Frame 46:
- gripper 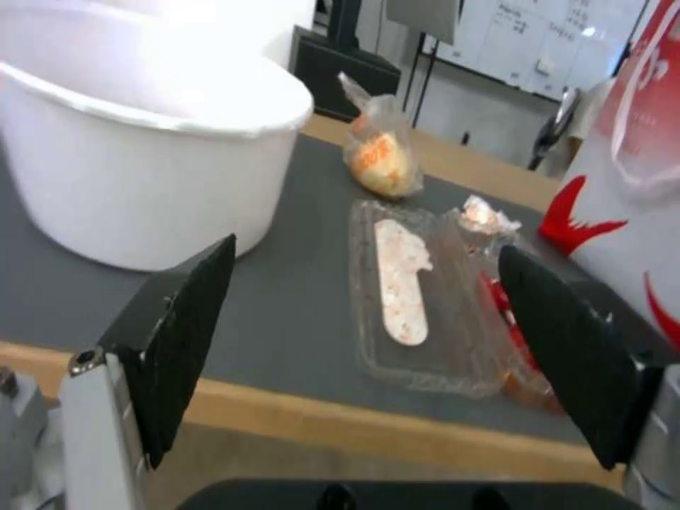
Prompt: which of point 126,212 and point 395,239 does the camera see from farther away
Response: point 395,239

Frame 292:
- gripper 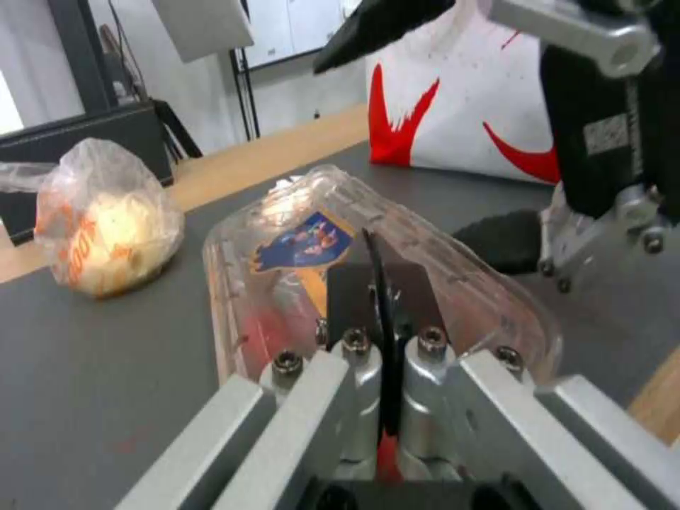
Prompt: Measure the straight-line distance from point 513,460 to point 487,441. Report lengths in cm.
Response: Estimated: 0.8 centimetres.

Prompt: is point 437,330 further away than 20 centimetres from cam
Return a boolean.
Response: False

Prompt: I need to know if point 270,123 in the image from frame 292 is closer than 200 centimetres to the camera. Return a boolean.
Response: False

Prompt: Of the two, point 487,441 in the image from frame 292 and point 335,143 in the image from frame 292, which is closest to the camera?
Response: Closer: point 487,441 in the image from frame 292

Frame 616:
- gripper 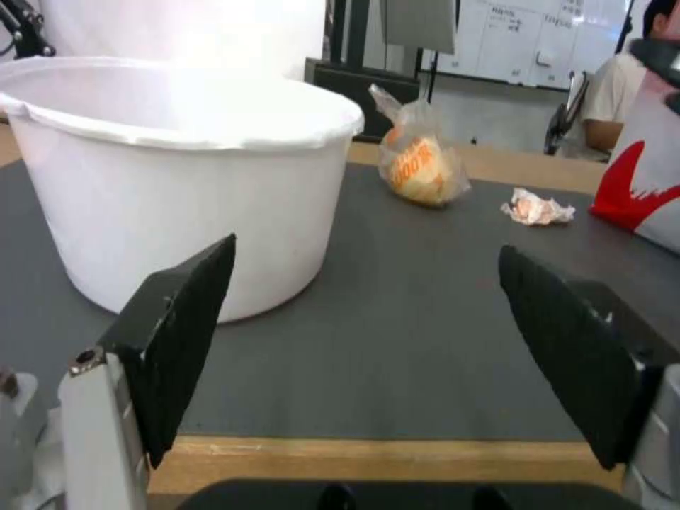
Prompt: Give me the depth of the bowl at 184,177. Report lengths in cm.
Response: About 15.7 centimetres from the camera.

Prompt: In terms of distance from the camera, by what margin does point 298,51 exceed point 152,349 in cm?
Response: Depth difference is 65.3 centimetres.

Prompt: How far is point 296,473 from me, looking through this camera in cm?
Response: About 16.0 centimetres.

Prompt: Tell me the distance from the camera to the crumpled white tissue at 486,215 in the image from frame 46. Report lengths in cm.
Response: That's 46.1 centimetres.

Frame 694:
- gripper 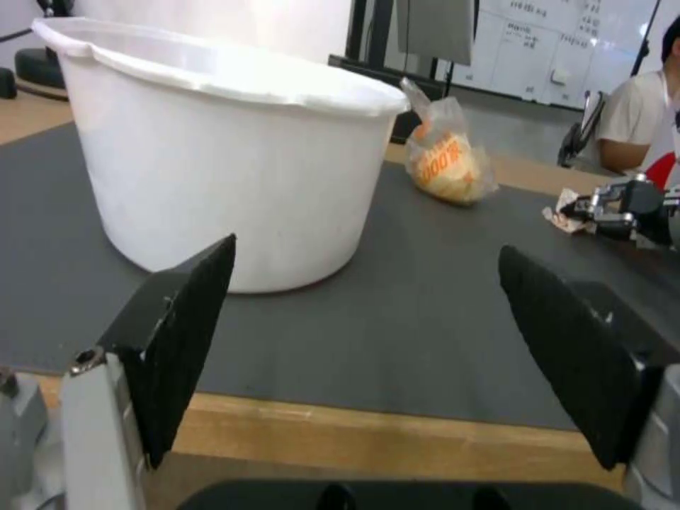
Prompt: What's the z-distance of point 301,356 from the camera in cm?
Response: Around 17.5 centimetres.

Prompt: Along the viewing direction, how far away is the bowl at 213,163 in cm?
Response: I'd estimate 16.0 centimetres.

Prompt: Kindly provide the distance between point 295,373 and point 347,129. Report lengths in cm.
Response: It's about 9.4 centimetres.

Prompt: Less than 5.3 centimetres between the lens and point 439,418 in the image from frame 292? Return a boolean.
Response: False

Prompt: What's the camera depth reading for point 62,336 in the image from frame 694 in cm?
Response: That's 15.2 centimetres.

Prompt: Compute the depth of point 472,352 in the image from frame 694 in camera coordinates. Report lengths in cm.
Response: Roughly 20.1 centimetres.

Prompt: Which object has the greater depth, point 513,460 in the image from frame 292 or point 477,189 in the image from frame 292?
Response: Point 477,189 in the image from frame 292 is more distant.

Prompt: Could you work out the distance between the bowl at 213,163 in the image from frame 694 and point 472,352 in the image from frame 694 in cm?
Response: Somewhere around 16.1 centimetres.

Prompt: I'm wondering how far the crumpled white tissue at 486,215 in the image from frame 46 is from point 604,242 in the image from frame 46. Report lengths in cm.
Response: Roughly 14.5 centimetres.

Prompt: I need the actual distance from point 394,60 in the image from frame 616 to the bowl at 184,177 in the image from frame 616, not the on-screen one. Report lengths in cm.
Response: Close to 283.8 centimetres.

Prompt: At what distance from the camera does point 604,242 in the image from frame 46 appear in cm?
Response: Approximately 43.0 centimetres.

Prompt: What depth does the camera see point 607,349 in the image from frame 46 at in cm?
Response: That's 7.7 centimetres.

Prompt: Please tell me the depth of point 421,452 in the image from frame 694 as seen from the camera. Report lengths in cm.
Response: The camera is 15.9 centimetres from point 421,452 in the image from frame 694.

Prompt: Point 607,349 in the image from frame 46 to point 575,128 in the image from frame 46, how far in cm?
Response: My estimate is 227.1 centimetres.

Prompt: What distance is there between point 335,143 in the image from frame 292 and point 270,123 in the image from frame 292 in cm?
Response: It's about 253.2 centimetres.

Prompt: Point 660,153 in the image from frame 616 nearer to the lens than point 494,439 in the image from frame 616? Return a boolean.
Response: False

